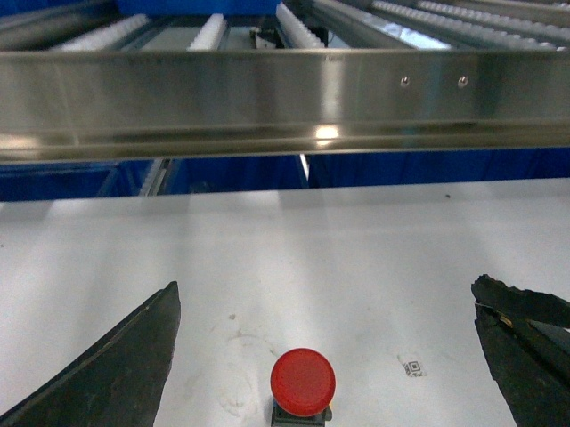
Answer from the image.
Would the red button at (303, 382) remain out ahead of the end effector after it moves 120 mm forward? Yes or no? No
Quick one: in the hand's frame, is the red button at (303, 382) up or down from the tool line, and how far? 112 mm down
